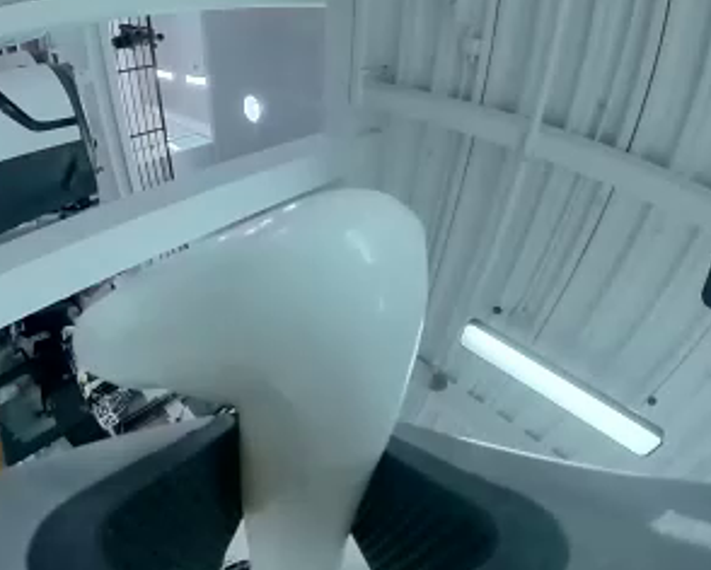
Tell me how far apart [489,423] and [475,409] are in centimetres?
15.5

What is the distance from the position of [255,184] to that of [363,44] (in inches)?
37.31

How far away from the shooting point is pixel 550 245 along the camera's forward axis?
5.969 ft

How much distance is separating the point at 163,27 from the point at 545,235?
22.358 ft

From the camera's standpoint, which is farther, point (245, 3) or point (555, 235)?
point (555, 235)

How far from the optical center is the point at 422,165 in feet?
6.869

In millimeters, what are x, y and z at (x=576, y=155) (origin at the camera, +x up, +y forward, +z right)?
(519, 1414, 952)

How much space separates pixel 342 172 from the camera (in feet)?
6.831

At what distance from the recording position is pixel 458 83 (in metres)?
1.683

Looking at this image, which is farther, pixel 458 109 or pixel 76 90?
pixel 458 109

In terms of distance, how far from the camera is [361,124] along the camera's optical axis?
79.94 inches

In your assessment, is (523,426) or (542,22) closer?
(542,22)

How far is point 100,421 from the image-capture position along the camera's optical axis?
1.258 meters

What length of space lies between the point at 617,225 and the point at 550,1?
1.032m

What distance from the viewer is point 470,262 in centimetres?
220.7

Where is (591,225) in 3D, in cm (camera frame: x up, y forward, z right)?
(25.8, 164.1, 113.9)

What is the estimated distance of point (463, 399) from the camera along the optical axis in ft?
9.142

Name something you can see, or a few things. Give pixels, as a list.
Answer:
- soap dish [288,356]
